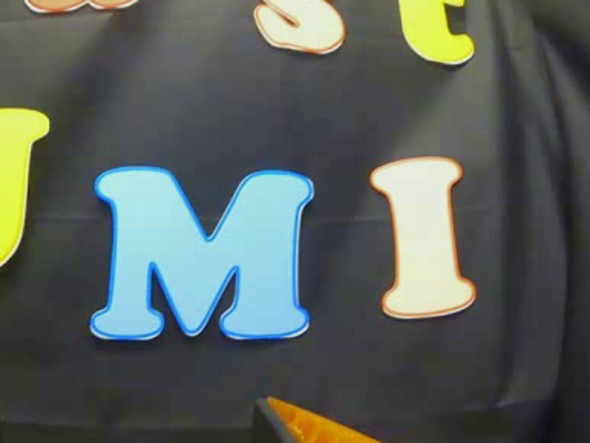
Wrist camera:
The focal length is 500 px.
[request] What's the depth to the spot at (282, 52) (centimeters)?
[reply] Close to 82.5 cm.
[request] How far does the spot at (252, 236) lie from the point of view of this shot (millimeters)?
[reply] That's 746 mm.
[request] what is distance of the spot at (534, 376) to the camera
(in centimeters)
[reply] Around 77.4 cm.
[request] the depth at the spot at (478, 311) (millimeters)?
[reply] The depth is 802 mm.
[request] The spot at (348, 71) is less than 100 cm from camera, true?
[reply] Yep
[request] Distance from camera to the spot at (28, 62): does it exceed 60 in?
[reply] Nope
